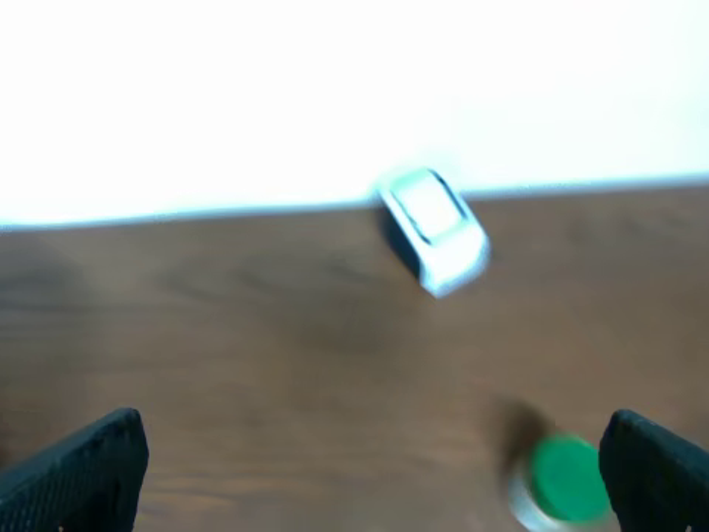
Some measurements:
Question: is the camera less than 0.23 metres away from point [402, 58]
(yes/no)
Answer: No

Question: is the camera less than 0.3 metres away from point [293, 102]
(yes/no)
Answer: No

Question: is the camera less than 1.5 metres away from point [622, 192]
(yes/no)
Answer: Yes

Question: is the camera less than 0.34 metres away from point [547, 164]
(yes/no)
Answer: No

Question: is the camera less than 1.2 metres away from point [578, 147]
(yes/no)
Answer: Yes

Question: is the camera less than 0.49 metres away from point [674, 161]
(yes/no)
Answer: No

